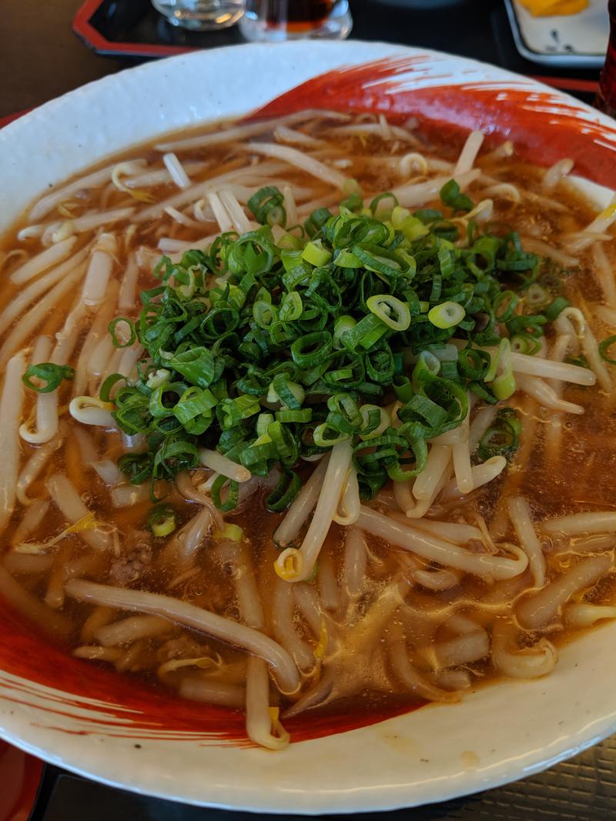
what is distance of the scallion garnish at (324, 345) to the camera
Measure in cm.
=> 17.6 centimeters
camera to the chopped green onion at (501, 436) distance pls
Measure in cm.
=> 19.0 centimeters
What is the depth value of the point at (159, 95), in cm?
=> 25.5 centimeters
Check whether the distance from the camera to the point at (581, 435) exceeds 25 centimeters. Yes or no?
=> No
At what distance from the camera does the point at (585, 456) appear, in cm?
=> 19.2 centimeters
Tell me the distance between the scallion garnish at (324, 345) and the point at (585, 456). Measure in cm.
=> 6.8 centimeters
